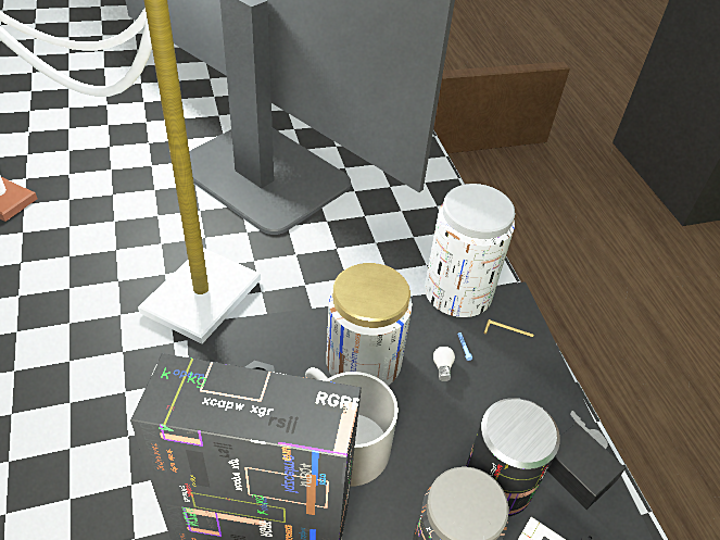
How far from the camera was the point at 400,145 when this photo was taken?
2.585 ft

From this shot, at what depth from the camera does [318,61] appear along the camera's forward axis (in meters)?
0.808

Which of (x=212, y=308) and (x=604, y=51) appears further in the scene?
(x=604, y=51)

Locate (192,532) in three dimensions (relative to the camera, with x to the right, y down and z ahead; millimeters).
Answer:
(-151, 238, 634)

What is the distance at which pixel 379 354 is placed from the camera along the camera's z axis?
72.2cm

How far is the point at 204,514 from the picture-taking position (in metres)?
0.600

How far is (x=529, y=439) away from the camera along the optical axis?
0.621m

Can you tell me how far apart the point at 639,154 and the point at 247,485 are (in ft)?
6.154

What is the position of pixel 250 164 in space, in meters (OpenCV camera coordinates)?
(-0.153, -0.148, 0.979)

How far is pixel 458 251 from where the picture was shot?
77.7 centimetres

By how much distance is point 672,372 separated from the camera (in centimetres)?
157.5

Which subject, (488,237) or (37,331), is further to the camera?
(37,331)

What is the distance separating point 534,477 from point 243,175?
0.602 metres

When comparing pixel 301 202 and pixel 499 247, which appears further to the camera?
pixel 301 202

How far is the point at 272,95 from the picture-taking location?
904 millimetres

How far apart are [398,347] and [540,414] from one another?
16.8 centimetres

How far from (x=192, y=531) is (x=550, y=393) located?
0.414 metres
